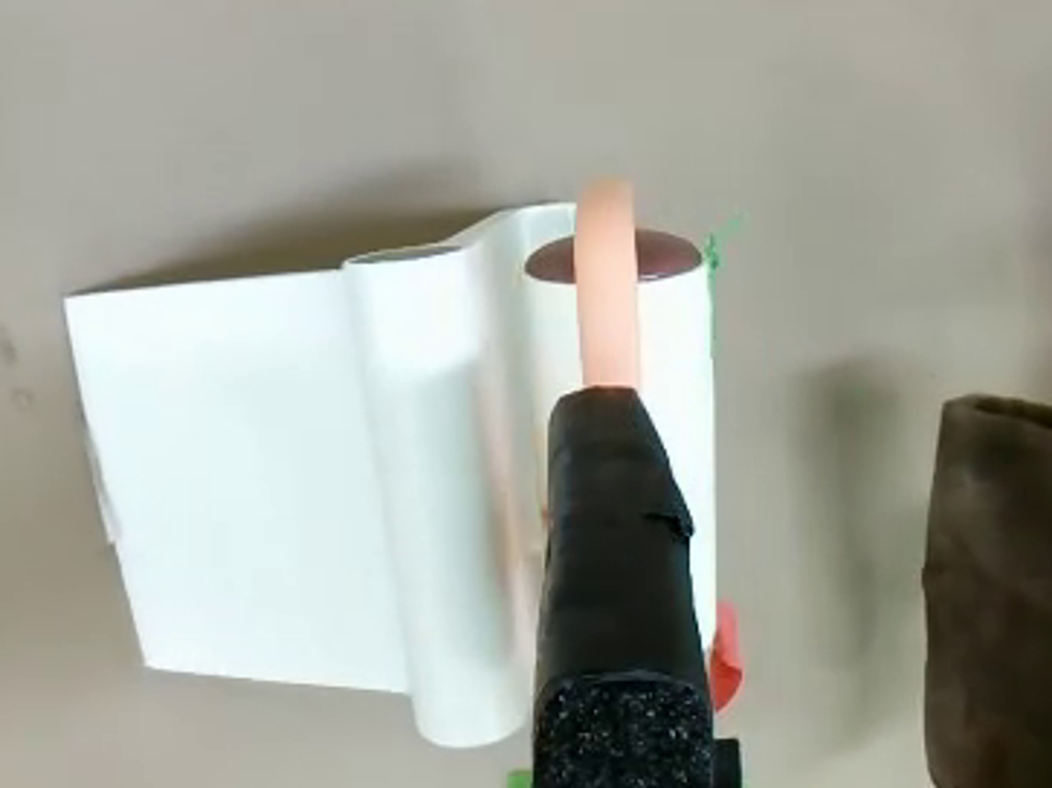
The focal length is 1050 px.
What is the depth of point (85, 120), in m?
0.234
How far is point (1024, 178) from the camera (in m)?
0.413
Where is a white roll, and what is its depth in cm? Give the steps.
Location: (430, 346)
Edge pixels: (384, 506), (524, 485)
Apparent span = √((524 - 384)² + (506 - 485)²) = 142 px
Physical span ≈ 2.9 cm
Depth = focal length · physical span / apparent span = 1050 · 2.9 / 142 = 21.4 cm
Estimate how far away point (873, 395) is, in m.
0.393
